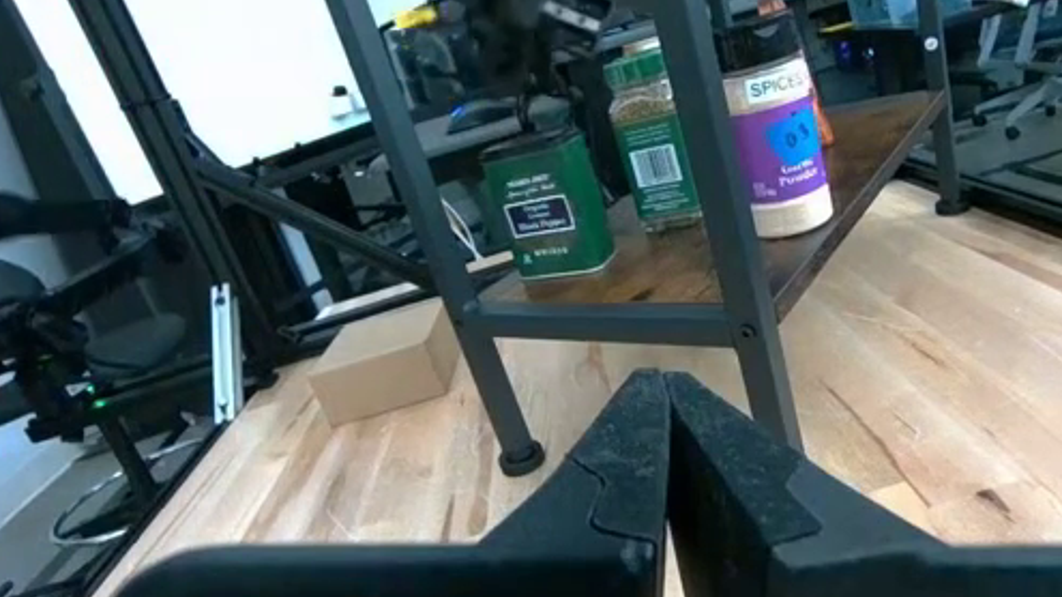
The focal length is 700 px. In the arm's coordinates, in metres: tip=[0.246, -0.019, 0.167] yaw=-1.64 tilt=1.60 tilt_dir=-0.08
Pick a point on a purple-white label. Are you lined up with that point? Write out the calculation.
Purple-white label: at (779, 147)
Where the gripper would land, going straight down: below the picture
Gap right in the picture ≈ 0.078 m
Gap up in the picture ≈ 0.258 m
Picture right, in the arm's axes = (cos(yaw), sin(yaw)) = (cos(-1.64), sin(-1.64)) = (-0.069, -0.998)
Picture up, in the arm's axes = (-sin(yaw), cos(yaw)) = (0.998, -0.069)
Move = gap right · picture right + gap up · picture up = 0.078 · (-0.069, -0.998) + 0.258 · (0.998, -0.069) = (0.252, -0.096) m
Goal = tip + move = (0.246, -0.019) + (0.252, -0.096) = (0.498, -0.115) m
Length of the move = √(0.252² + (-0.096)²) = 0.270 m
Lined up (within 0.02 m)? 0.270 ≥ 0.02, so no
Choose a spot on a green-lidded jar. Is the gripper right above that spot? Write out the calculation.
Green-lidded jar: at (651, 138)
Where the gripper would land, going straight down: below the picture
Gap right in the picture ≈ 0.019 m
Gap up in the picture ≈ 0.330 m
Picture right, in the arm's axes = (cos(yaw), sin(yaw)) = (cos(-1.64), sin(-1.64)) = (-0.069, -0.998)
Picture up, in the arm's axes = (-sin(yaw), cos(yaw)) = (0.998, -0.069)
Move = gap right · picture right + gap up · picture up = 0.019 · (-0.069, -0.998) + 0.330 · (0.998, -0.069) = (0.328, -0.042) m
Goal = tip + move = (0.246, -0.019) + (0.328, -0.042) = (0.574, -0.061) m
Length of the move = √(0.328² + (-0.042)²) = 0.331 m
Lined up (within 0.02 m)? 0.331 ≥ 0.02, so no
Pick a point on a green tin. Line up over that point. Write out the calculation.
Green tin: at (548, 202)
Where the gripper would land, going straight down: below the picture
Gap right in the picture ≈ -0.051 m
Gap up in the picture ≈ 0.312 m
Picture right, in the arm's axes = (cos(yaw), sin(yaw)) = (cos(-1.64), sin(-1.64)) = (-0.069, -0.998)
Picture up, in the arm's axes = (-sin(yaw), cos(yaw)) = (0.998, -0.069)
Move = gap right · picture right + gap up · picture up = -0.051 · (-0.069, -0.998) + 0.312 · (0.998, -0.069) = (0.315, 0.029) m
Goal = tip + move = (0.246, -0.019) + (0.315, 0.029) = (0.561, 0.010) m
Length of the move = √(0.315² + 0.029²) = 0.316 m
Lined up before moving (within 0.02 m)? 0.316 ≥ 0.02, so no
